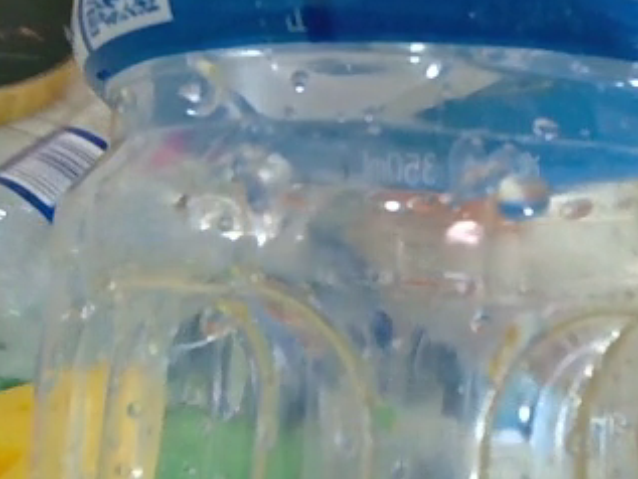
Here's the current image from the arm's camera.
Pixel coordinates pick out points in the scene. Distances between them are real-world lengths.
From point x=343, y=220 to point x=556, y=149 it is 1.8 centimetres.
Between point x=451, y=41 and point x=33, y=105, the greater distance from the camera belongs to point x=33, y=105.
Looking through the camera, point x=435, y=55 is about 6.0 centimetres away.
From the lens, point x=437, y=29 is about 5.9 centimetres away.
